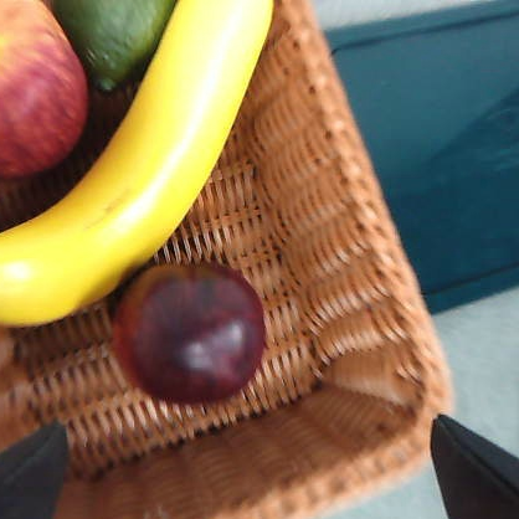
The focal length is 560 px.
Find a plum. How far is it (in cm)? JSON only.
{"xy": [189, 332], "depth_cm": 20.3}
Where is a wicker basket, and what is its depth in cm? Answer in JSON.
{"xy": [365, 261], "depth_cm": 23.6}
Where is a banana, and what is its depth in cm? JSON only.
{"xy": [113, 185], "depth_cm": 22.8}
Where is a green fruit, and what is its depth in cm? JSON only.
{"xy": [113, 31], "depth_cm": 23.5}
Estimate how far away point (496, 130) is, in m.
0.32
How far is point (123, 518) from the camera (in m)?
0.21
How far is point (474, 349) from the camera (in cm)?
29.9
